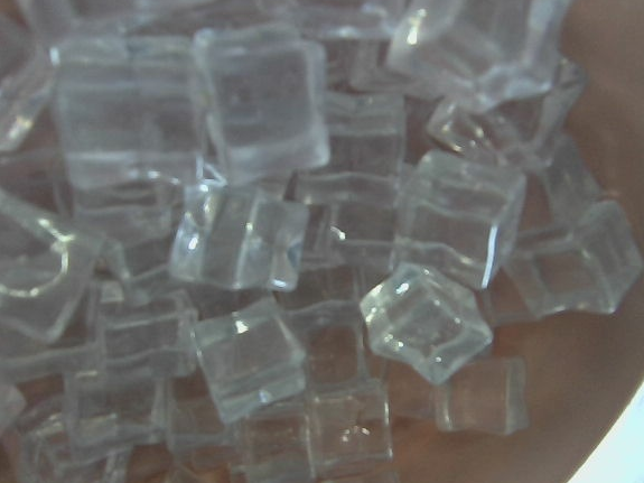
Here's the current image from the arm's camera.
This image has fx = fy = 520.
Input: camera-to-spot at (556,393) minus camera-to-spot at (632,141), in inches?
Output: 1.3 in
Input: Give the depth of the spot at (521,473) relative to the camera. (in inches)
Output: 6.1 in
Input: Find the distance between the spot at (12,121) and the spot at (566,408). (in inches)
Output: 6.3 in
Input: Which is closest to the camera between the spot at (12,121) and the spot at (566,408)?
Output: the spot at (12,121)
